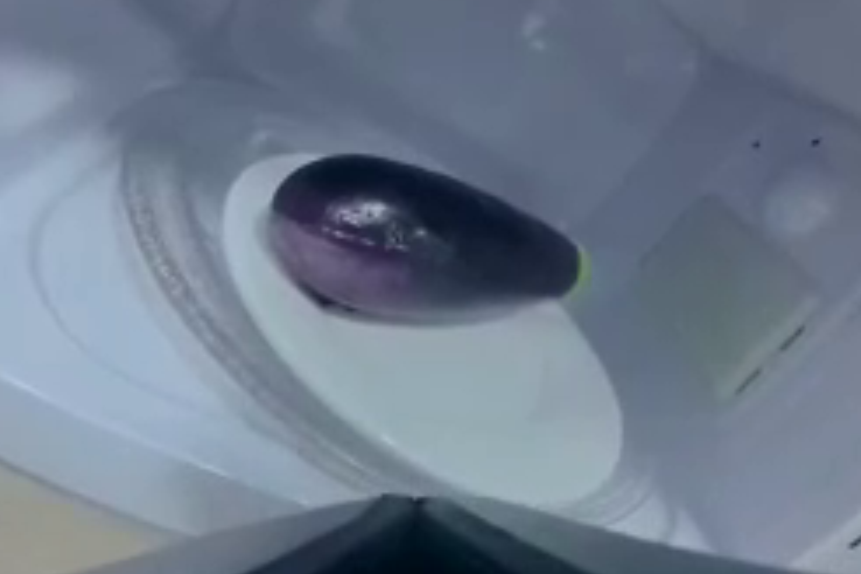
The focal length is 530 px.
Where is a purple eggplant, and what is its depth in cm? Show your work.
Location: (414, 232)
Edges: (399, 324), (443, 176)
Apparent span = √((443 - 399)² + (324 - 176)²) = 154 px
Physical span ≈ 4.3 cm
Depth = focal length × physical span / apparent span = 530 × 4.3 / 154 = 14.8 cm
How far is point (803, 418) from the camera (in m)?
0.175
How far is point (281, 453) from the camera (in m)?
0.116
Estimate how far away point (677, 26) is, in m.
0.301
